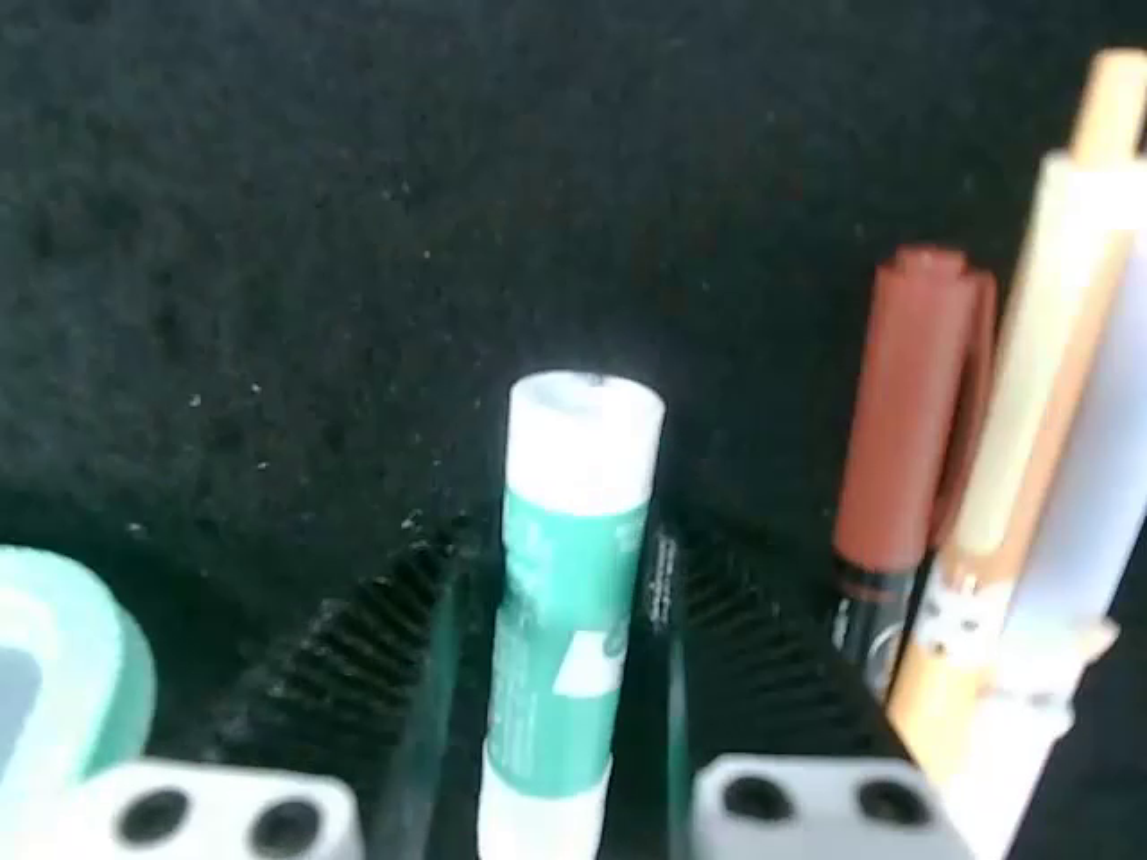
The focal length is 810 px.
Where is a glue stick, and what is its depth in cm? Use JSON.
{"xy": [583, 439], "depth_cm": 9.9}
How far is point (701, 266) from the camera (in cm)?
10.6
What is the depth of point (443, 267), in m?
0.108
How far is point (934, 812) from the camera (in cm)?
7.4
